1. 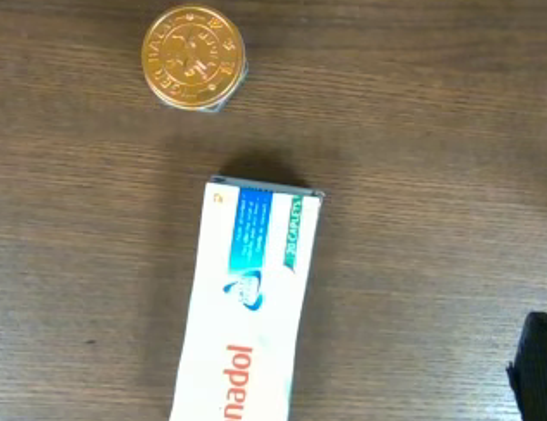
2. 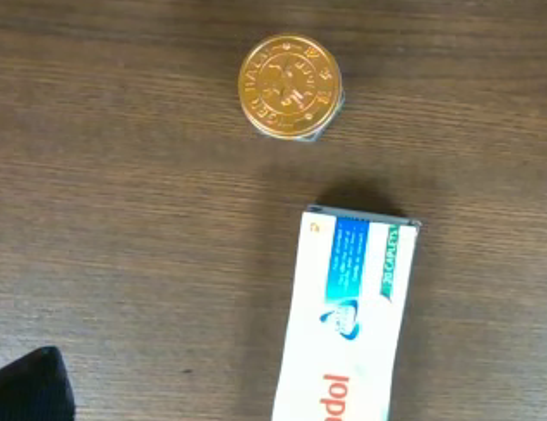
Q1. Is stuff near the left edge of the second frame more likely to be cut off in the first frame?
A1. yes

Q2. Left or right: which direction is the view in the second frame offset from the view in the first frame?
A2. left

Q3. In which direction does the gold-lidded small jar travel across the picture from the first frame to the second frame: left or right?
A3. right

